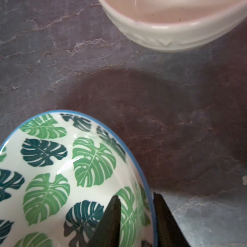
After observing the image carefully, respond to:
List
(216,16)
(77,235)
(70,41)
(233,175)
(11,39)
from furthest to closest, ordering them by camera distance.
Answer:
(11,39), (70,41), (77,235), (233,175), (216,16)

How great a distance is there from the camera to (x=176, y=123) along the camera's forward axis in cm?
12.5

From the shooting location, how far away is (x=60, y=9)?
176 millimetres

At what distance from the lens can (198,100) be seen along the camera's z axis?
120 millimetres

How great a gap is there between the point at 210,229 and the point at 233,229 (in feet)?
0.054

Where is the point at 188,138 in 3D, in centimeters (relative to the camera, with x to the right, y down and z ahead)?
(5.6, 1.2, 12.0)

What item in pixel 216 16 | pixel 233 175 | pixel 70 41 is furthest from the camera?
pixel 70 41

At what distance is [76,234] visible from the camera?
13.0cm

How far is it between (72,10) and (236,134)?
0.681 feet

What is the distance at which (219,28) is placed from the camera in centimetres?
7.3

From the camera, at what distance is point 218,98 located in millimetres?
115

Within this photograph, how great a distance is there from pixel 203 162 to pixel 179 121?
37mm

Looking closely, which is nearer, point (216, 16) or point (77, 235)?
point (216, 16)

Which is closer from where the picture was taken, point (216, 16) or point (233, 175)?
point (216, 16)

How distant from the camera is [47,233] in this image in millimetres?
127

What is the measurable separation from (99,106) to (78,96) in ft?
0.089

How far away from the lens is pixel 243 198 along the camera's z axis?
105 millimetres

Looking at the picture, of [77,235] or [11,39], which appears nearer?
[77,235]

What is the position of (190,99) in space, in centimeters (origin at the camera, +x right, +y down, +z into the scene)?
(5.9, -2.0, 12.2)

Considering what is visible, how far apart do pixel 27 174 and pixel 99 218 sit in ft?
0.224

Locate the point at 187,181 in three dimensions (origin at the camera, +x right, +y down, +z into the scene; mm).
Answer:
(54, 46, 118)

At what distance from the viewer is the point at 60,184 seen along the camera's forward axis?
0.451ft

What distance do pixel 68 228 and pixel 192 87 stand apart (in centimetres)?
15.8
